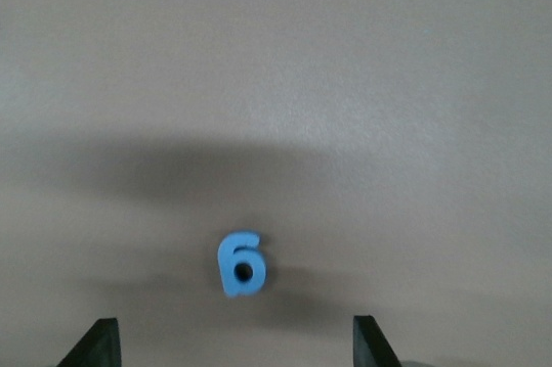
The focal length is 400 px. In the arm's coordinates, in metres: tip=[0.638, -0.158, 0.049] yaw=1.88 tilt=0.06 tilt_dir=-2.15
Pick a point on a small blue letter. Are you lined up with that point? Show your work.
Small blue letter: pixel (242, 261)
Spot straight below the gripper: (245, 286)
Gap right in the image ~ -0.002 m
Gap up in the image ~ 0.014 m
Image right, in the arm's axes = (cos(yaw), sin(yaw)) = (cos(1.88), sin(1.88)) = (-0.304, 0.953)
Image up, in the arm's axes = (-sin(yaw), cos(yaw)) = (-0.953, -0.304)
Move = gap right * image right + gap up * image up = -0.002 * (-0.304, 0.953) + 0.014 * (-0.953, -0.304) = (-0.013, -0.006) m
Goal = tip + move = (0.638, -0.158) + (-0.013, -0.006) = (0.625, -0.164) m
Length of the move = sqrt((-0.013)**2 + (-0.006)**2) = 0.014 m
Lined up (within 0.02 m)? 0.014 < 0.02, so yes
